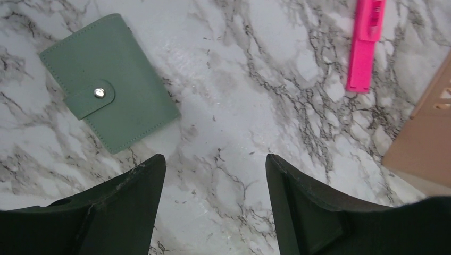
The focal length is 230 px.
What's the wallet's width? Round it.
About 8 cm.

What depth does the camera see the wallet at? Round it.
About 20 cm.

